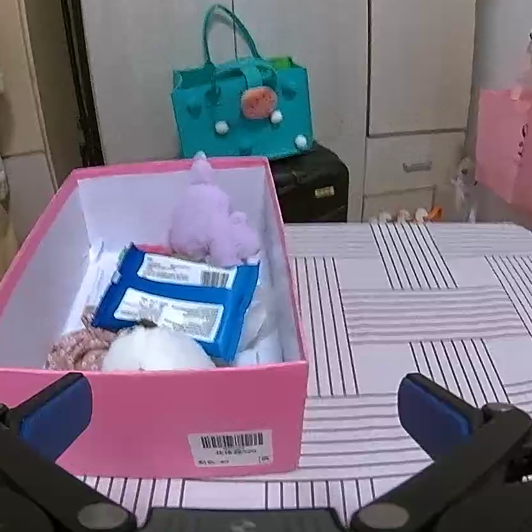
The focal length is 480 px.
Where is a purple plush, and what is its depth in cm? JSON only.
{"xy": [210, 223], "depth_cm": 44.2}
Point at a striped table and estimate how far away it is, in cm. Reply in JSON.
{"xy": [461, 313], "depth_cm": 42.5}
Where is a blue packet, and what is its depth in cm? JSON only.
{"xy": [178, 300], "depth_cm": 37.6}
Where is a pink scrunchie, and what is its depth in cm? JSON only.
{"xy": [75, 351], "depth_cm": 35.4}
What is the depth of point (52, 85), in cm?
116.7
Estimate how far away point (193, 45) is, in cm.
102.8
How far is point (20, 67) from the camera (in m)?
1.058
